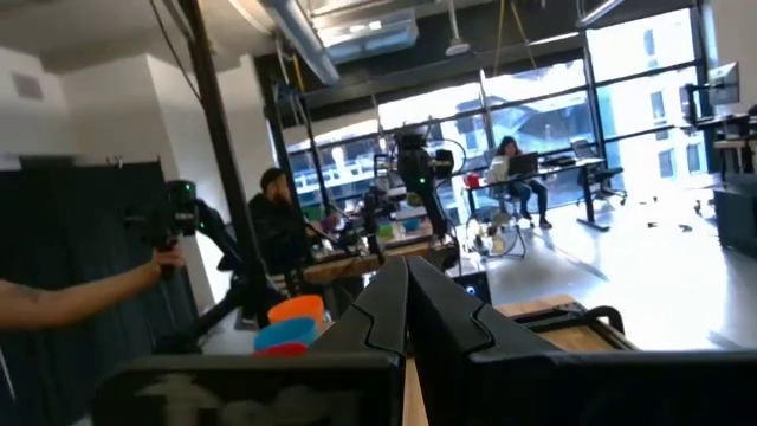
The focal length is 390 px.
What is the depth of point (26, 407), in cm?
233.7
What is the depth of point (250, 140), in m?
4.598
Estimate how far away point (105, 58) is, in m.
3.836
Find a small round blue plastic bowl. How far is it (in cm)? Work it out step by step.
Position in the image: (296, 330)
Edges: (256, 336), (315, 329)
Span in the image = √((315 - 256)² + (336 - 329)²) = 59 px
Physical span ≈ 10.9 cm
Distance = focal length · physical span / span in the image = 390 · 10.9 / 59 = 72.1 cm
